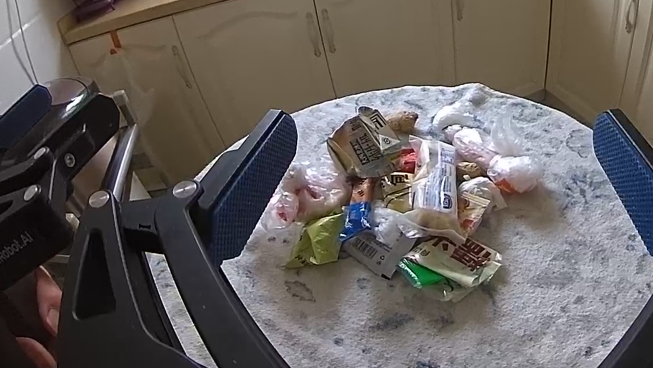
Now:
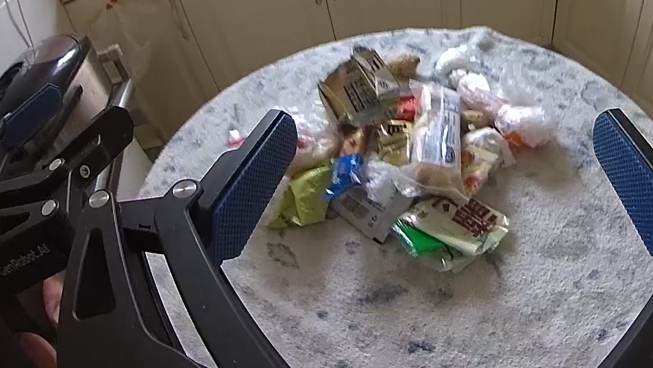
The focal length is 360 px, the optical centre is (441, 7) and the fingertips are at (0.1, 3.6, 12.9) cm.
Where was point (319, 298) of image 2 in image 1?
[335, 327]
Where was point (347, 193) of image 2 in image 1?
[358, 237]
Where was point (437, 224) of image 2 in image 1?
[438, 261]
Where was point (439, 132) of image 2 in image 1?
[437, 182]
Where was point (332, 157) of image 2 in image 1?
[343, 205]
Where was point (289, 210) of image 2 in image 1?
[305, 252]
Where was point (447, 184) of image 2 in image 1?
[446, 226]
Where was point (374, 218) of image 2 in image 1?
[382, 258]
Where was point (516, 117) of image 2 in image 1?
[506, 166]
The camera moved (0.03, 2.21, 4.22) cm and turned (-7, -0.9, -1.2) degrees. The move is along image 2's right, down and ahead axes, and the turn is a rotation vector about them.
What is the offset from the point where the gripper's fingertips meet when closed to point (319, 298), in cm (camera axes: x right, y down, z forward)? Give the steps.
Same point in image 1: (335, 327)
Lens distortion: too large to triangulate
Depth by eye ≈ 19.2 cm
Right of the camera ≈ -9.2 cm
Down from the camera ≈ 21.8 cm
From the fingertips = (right, down, depth) − fingertips = (-9.2, 21.8, 19.2) − (0.1, 3.6, 12.9) = (-9.3, 18.2, 6.3) cm
Between the fingers? no
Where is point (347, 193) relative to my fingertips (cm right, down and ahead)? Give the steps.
Same point in image 1: (358, 237)
Lens distortion: too large to triangulate
Depth by eye ≈ 26.9 cm
Right of the camera ≈ -8.0 cm
Down from the camera ≈ 15.8 cm
From the fingertips = (right, down, depth) − fingertips = (-8.0, 15.8, 26.9) − (0.1, 3.6, 12.9) = (-8.1, 12.2, 14.0) cm
Between the fingers? no
